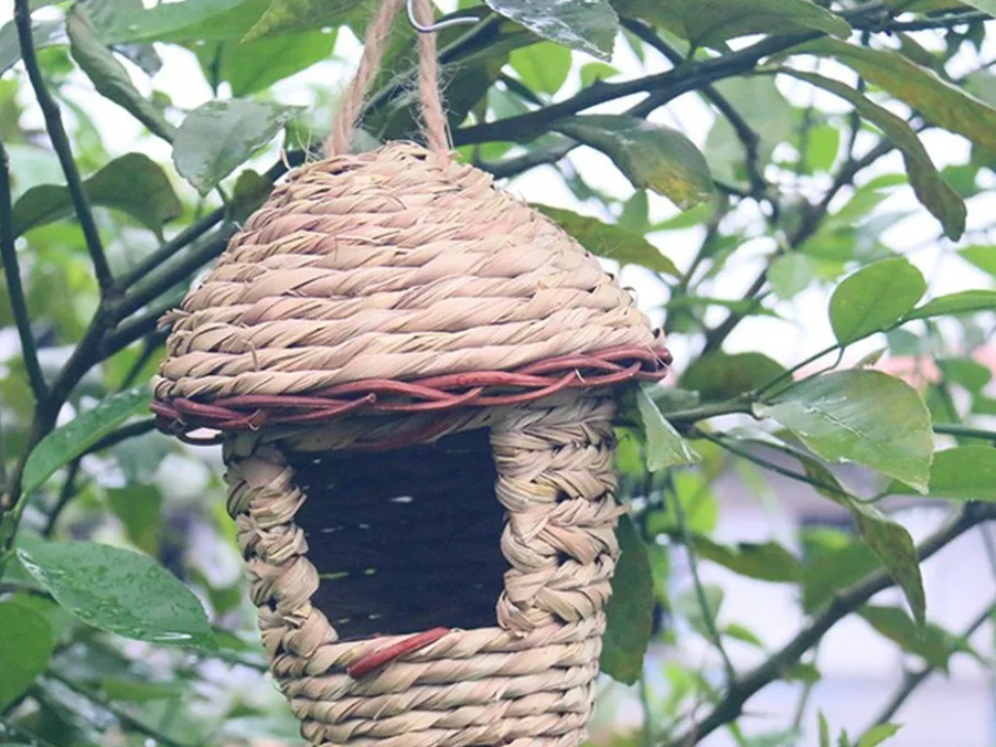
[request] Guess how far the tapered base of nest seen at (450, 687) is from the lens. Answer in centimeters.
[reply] About 58.9 centimeters.
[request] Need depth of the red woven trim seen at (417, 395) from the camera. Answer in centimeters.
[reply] About 56.9 centimeters.
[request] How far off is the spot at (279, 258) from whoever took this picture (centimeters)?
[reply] About 59.6 centimeters.
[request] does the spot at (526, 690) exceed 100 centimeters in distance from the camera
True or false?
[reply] False.
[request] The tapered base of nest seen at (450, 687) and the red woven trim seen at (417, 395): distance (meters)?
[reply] About 0.084 meters.
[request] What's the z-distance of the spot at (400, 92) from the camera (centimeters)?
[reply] About 70.3 centimeters.
